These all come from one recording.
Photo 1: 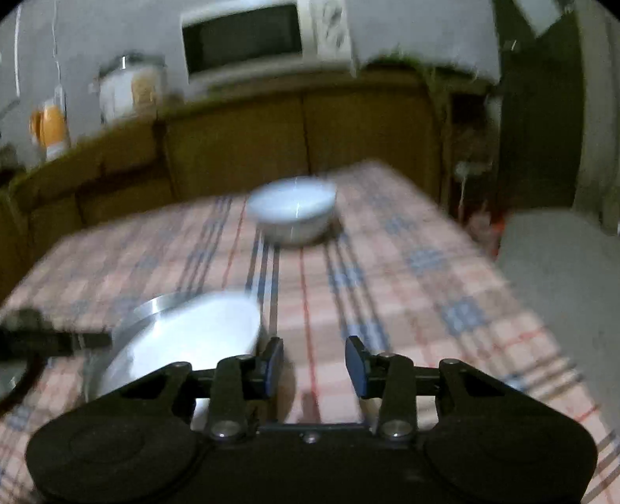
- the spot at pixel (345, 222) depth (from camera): 46 cm
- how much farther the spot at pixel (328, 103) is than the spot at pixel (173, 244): 19 cm
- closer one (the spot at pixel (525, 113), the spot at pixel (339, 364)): The spot at pixel (339, 364)
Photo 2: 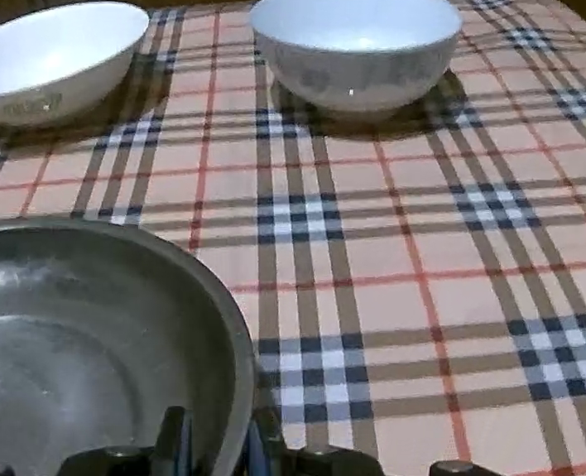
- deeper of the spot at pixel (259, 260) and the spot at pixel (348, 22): The spot at pixel (348, 22)
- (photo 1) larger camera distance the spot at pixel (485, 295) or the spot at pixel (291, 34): The spot at pixel (291, 34)
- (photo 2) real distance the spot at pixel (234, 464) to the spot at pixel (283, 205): 19 cm
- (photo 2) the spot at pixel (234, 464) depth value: 13 cm
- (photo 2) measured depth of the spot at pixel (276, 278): 26 cm
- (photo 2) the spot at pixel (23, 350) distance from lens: 21 cm
